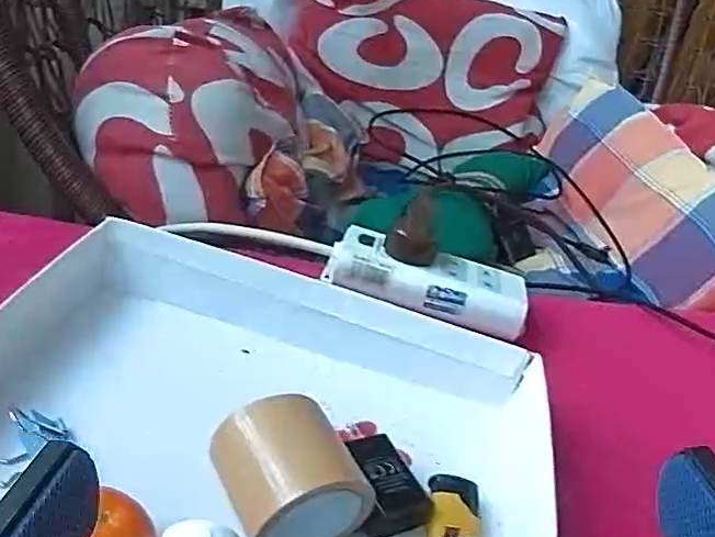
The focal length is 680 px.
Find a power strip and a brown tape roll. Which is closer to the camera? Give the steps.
Power strip: at (430, 286), depth ≈ 41.4 cm
Brown tape roll: at (294, 479), depth ≈ 23.1 cm
Comparison: 23.1 < 41.4
Answer: brown tape roll
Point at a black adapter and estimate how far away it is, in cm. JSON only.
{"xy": [386, 484], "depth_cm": 27.3}
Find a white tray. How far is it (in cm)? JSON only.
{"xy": [528, 428], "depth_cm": 32.5}
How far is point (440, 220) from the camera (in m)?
0.564
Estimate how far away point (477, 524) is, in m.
0.276
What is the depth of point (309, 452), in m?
0.241
